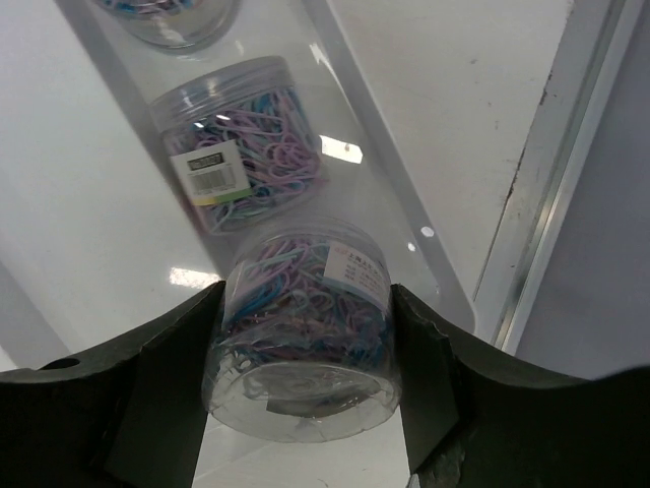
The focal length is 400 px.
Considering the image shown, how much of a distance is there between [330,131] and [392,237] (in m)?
0.062

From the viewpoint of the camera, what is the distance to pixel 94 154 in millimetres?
186

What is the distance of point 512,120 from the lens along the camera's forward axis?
0.204 metres

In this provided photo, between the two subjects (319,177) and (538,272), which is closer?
(319,177)

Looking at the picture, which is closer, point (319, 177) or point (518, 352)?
point (319, 177)

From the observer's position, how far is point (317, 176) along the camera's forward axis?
0.521 ft

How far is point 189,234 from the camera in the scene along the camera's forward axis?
19.9 centimetres

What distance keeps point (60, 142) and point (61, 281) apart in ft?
0.222

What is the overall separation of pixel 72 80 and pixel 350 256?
155 mm

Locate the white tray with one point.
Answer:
(376, 132)

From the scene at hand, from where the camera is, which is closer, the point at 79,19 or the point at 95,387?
the point at 95,387

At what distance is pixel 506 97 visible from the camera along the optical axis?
20.1cm

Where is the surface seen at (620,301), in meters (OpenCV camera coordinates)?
(0.157, 0.027, 0.210)

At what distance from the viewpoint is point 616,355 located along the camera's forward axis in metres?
0.205

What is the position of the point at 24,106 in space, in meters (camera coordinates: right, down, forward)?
(-0.137, -0.066, 0.179)

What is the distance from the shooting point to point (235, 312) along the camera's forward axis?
0.373 feet

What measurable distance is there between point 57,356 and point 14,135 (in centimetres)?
11.1

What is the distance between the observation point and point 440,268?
21.5 centimetres
